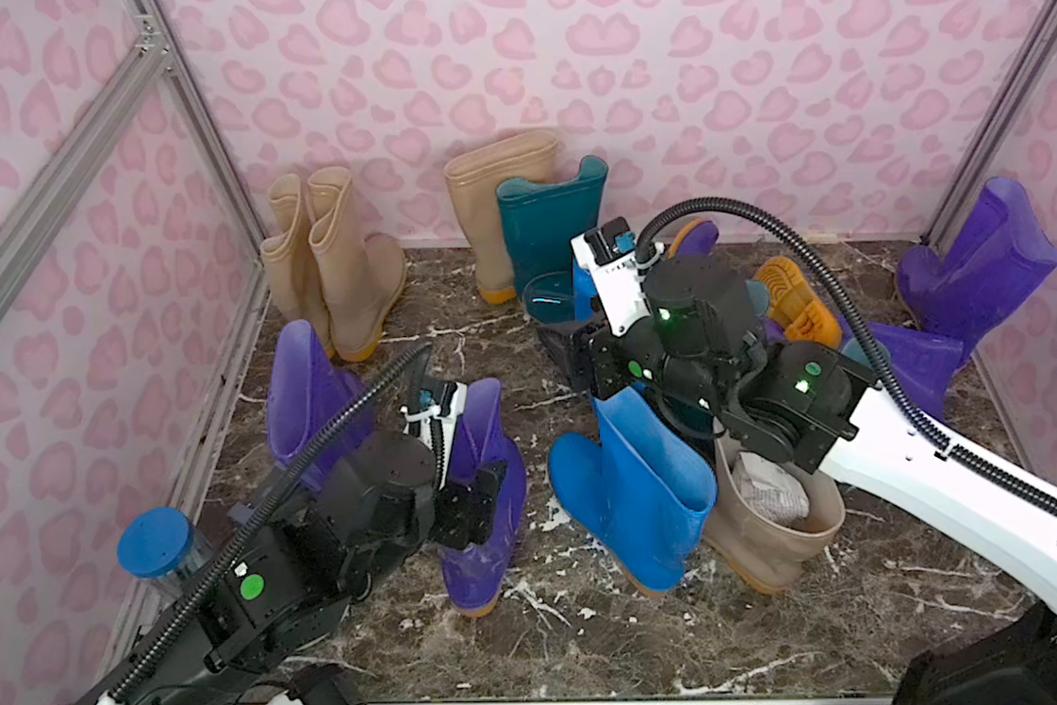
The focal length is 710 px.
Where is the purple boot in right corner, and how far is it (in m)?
(955, 290), 1.003 m
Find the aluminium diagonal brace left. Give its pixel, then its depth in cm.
(35, 211), 72.3 cm
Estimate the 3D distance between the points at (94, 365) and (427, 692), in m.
0.554
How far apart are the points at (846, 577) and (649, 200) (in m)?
0.649
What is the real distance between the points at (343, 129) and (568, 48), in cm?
37.3
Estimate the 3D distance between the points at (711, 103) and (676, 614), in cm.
71.6
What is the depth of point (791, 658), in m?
0.810
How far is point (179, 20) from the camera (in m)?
0.955
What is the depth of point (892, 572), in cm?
87.2
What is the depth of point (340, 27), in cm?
96.9
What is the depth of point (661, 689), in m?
0.792
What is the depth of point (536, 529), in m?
0.911
